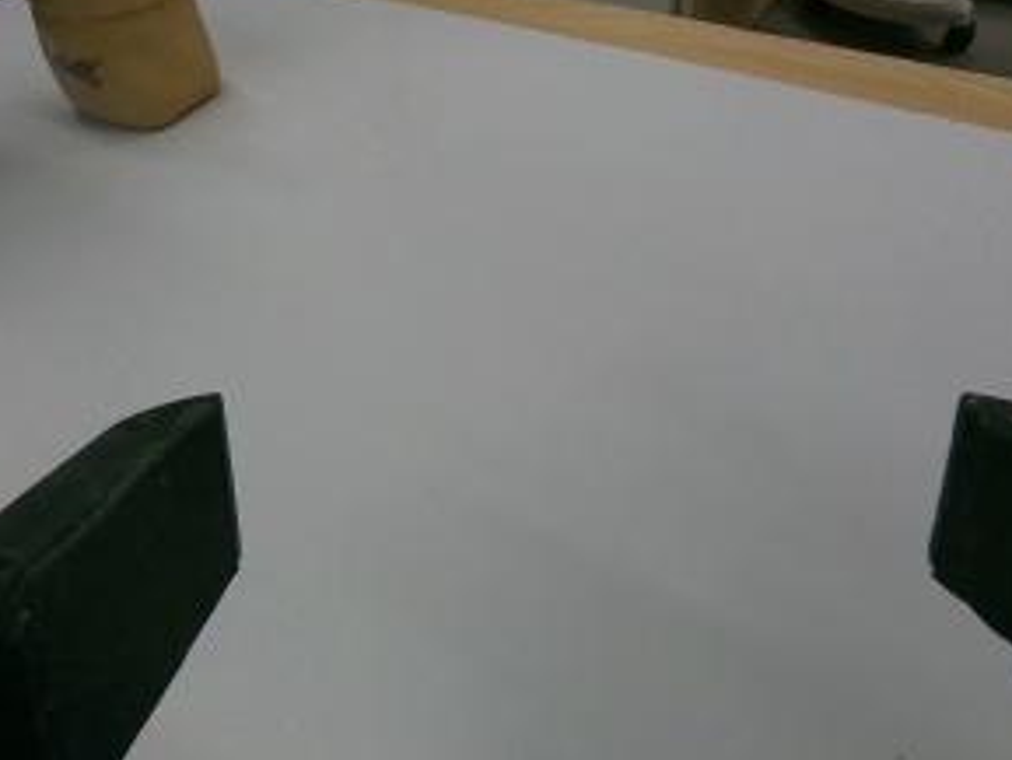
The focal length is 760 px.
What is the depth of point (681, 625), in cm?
19.2
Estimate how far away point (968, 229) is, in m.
0.290
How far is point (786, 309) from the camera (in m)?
0.267
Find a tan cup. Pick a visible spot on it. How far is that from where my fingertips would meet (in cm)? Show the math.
Where the fingertips would meet: at (573, 418), depth ~ 11.2 cm
Tan cup: at (120, 29), depth ~ 35.3 cm
Forward = object depth - fingertip depth = 35.3 - 11.2 = 24.1 cm
Right of the fingertips ~ -19.2 cm
Down from the fingertips ~ -16.8 cm
Straight-line distance = sqrt(forward**2 + right**2 + down**2) = sqrt(24.1**2 + (-19.2)**2 + (-16.8)**2) = 35.1 cm
